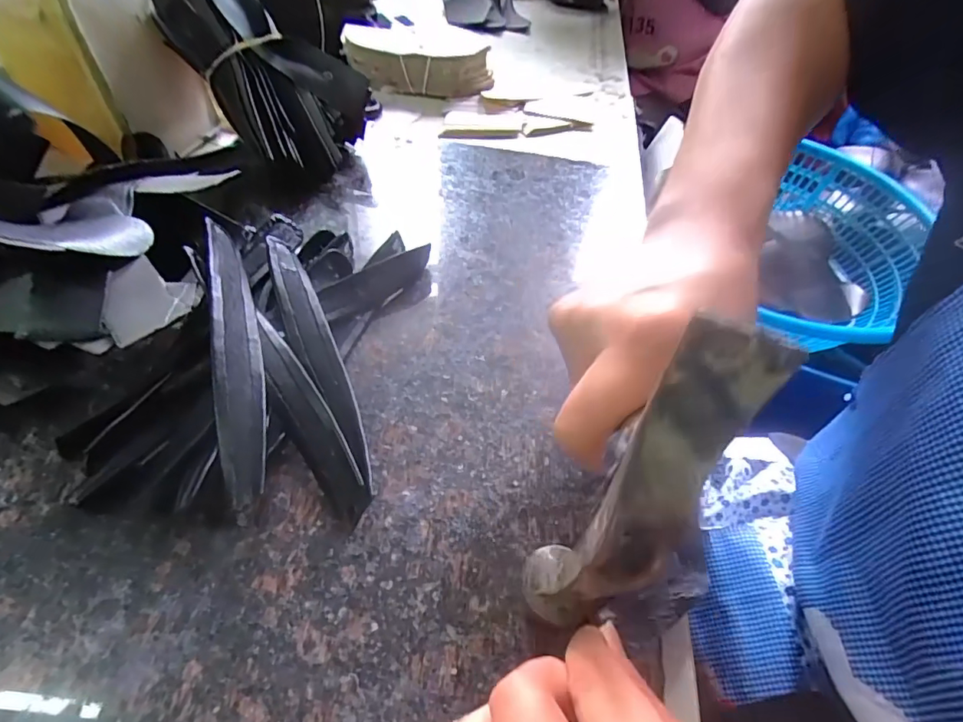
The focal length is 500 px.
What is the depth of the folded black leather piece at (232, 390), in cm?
25.3
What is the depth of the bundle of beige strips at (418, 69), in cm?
58.0
